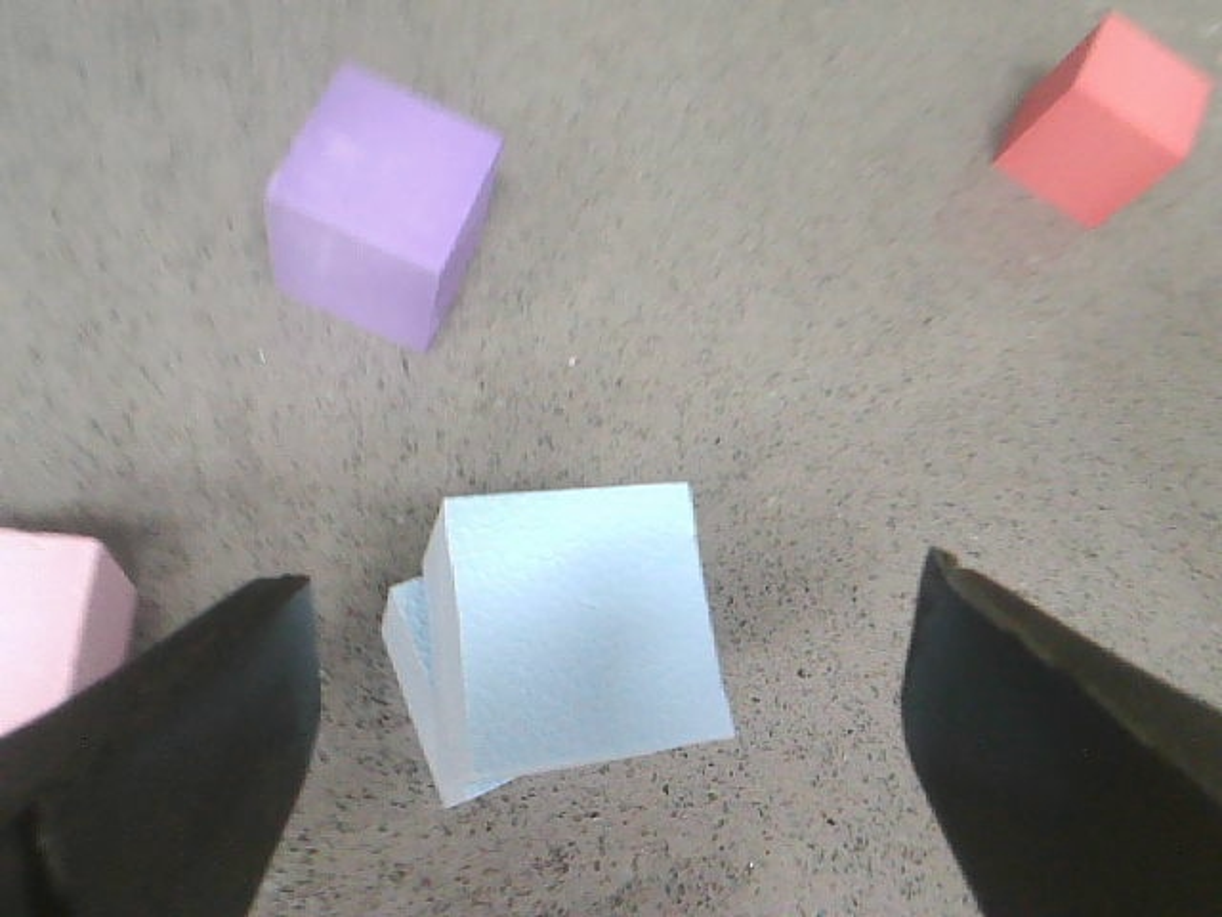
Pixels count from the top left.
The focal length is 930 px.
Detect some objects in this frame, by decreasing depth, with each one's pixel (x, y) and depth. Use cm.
red cube: [1123, 109]; 42.9 cm
purple cube: [377, 209]; 30.4 cm
pink cube: [67, 610]; 23.7 cm
light blue cube: [545, 631]; 20.4 cm

